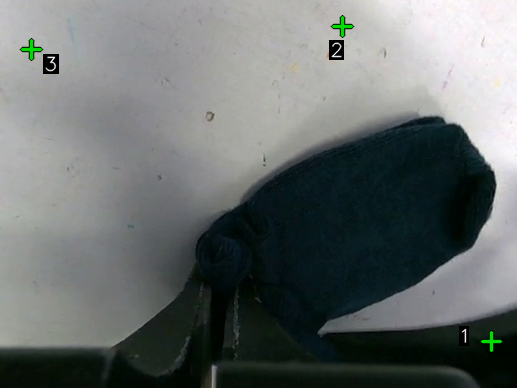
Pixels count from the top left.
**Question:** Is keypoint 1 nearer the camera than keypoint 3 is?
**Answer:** no

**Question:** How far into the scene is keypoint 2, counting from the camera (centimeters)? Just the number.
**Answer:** 13.8

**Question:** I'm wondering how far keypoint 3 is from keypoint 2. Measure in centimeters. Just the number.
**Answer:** 8.8

